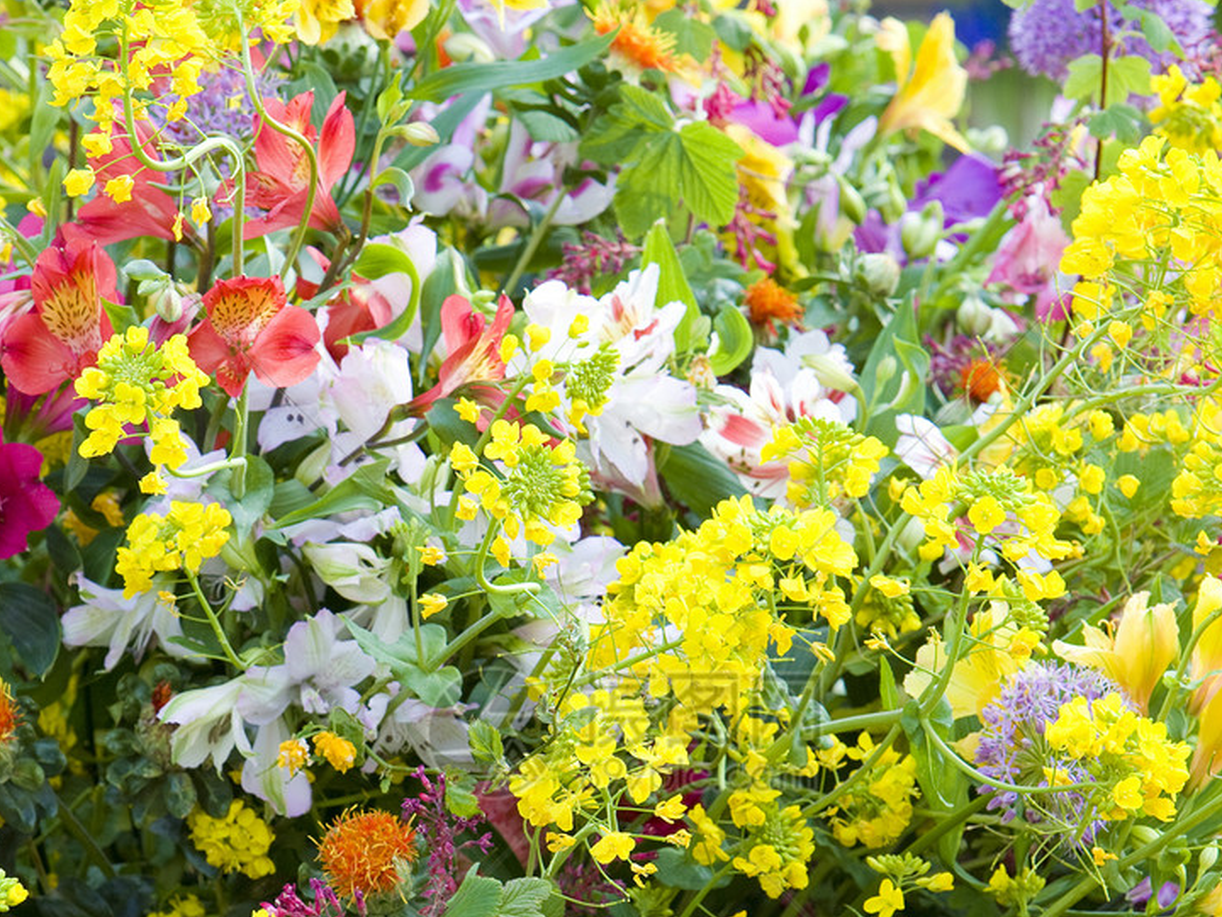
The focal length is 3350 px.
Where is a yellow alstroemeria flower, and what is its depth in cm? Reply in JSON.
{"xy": [924, 80], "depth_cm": 139.1}
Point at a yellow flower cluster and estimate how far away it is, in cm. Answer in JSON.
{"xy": [1188, 243], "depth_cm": 107.9}
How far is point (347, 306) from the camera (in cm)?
111.0
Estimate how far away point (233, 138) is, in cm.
111.2
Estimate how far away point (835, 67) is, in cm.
145.2
